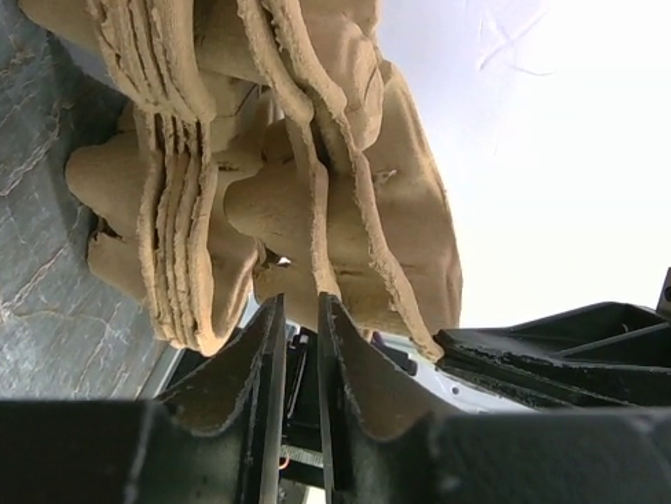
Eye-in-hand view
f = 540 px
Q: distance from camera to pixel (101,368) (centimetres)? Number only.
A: 25.5
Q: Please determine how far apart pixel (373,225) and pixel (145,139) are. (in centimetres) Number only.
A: 7.6
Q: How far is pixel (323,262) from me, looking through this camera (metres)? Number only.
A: 0.168
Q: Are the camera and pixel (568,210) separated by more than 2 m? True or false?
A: false
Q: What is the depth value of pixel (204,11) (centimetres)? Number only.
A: 13.0
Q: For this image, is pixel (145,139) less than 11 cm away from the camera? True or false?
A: false
